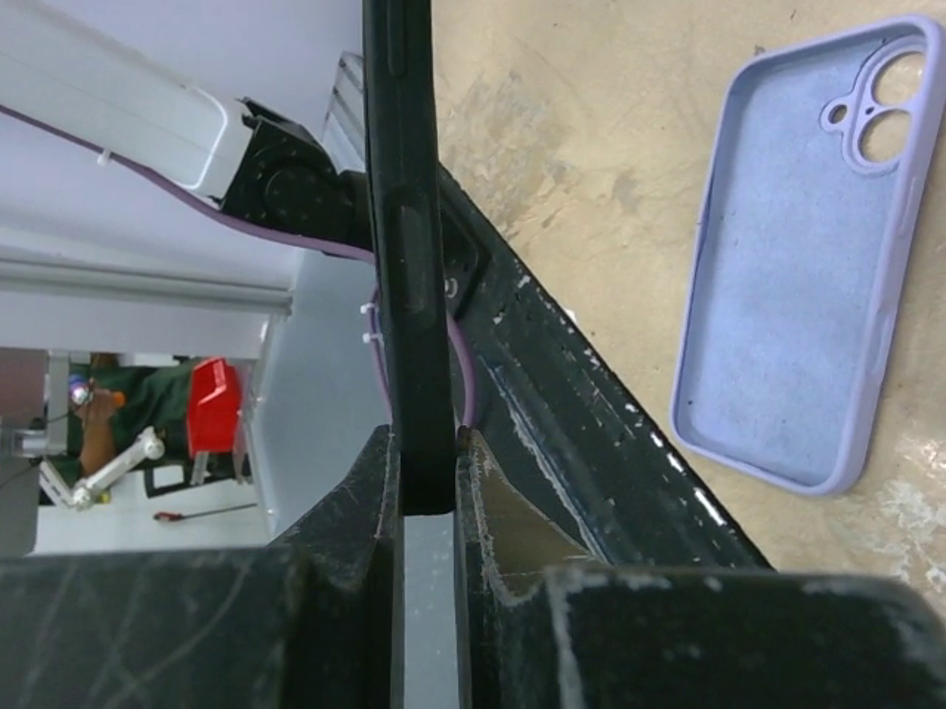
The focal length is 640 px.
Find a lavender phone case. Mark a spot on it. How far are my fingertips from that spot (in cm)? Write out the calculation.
Where the fingertips would meet: at (429, 477), depth ≈ 14.8 cm
Lavender phone case: at (810, 207), depth ≈ 22.1 cm
Forward = object depth - fingertip depth = 22.1 - 14.8 = 7.3 cm
Right of the fingertips ≈ 13.2 cm
Down from the fingertips ≈ -8.0 cm
Distance = √(forward² + right² + down²) = √(7.3² + 13.2² + (-8.0)²) = 17.1 cm
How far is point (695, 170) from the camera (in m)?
0.271
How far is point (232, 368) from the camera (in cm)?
129.3
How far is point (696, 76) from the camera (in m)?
0.272
